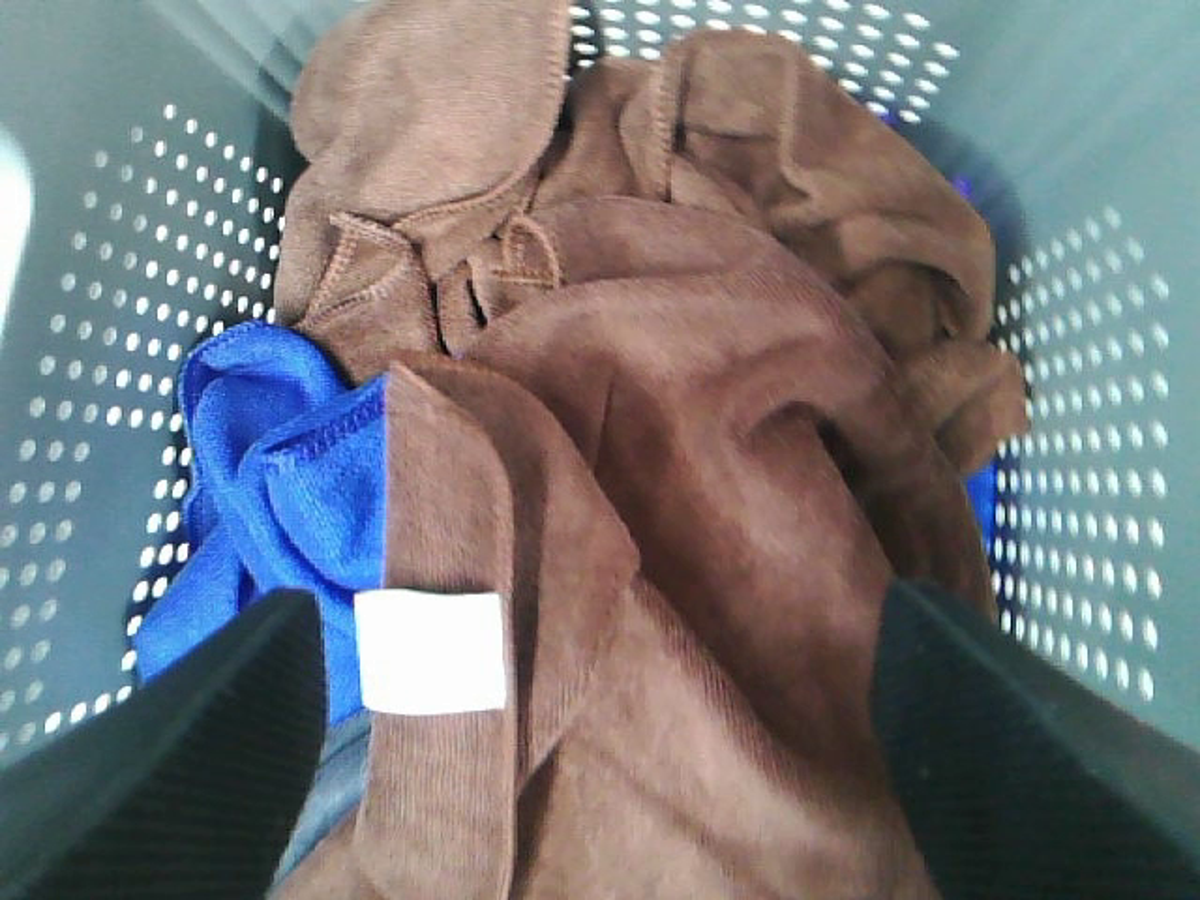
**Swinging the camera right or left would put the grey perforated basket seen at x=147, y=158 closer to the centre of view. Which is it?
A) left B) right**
A) left

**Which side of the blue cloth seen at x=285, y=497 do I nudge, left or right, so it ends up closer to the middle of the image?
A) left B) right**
A) left

